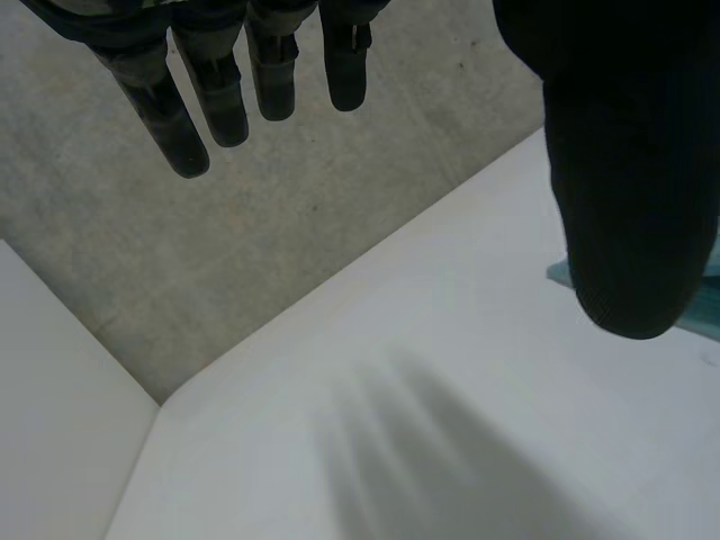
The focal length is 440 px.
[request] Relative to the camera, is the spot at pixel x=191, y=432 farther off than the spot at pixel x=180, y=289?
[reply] no
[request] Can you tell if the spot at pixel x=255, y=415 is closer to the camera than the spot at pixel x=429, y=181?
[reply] yes
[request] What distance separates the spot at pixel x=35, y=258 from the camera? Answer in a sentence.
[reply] The spot at pixel x=35, y=258 sits about 58.8 centimetres away.
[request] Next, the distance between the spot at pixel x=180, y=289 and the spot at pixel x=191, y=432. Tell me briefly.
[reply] Around 23.6 centimetres.
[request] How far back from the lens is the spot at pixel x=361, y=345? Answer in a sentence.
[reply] The spot at pixel x=361, y=345 sits about 40.8 centimetres away.
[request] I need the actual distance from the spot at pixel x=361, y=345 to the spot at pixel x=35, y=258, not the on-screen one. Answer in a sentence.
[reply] My estimate is 48.1 centimetres.
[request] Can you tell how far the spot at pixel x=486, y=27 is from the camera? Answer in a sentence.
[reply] The depth is 66.9 centimetres.
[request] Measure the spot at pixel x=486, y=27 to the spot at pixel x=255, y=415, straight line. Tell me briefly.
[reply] About 63.9 centimetres apart.
